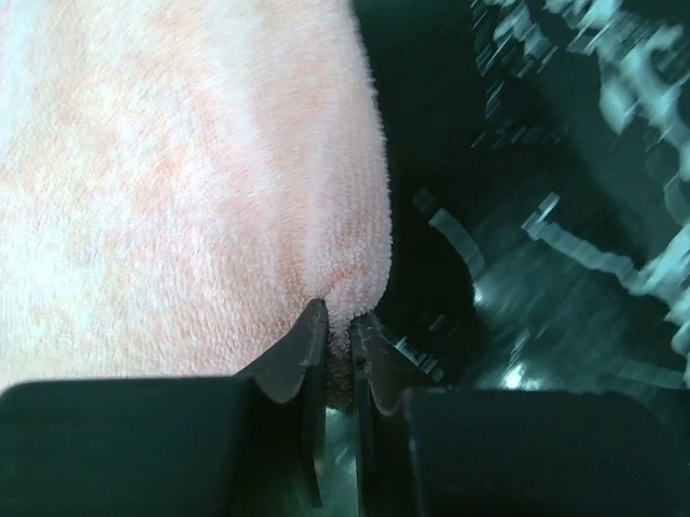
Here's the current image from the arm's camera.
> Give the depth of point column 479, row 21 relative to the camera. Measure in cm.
14.2
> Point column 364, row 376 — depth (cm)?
8.7
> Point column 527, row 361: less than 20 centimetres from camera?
Yes
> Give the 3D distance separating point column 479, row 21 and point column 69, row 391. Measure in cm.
15.8
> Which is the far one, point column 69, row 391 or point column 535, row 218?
point column 535, row 218
